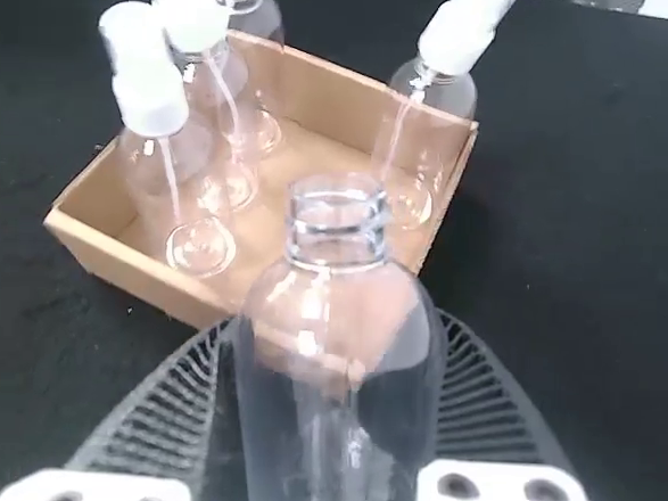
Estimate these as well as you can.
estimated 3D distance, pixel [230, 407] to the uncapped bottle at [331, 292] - 3.1 cm.
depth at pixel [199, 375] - 10.4 cm.
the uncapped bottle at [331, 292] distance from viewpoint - 10.2 cm.
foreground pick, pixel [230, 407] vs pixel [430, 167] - Pixel [230, 407].
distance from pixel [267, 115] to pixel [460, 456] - 23.6 cm.
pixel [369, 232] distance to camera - 10.1 cm.
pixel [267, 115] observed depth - 28.8 cm.
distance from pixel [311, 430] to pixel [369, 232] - 4.0 cm.
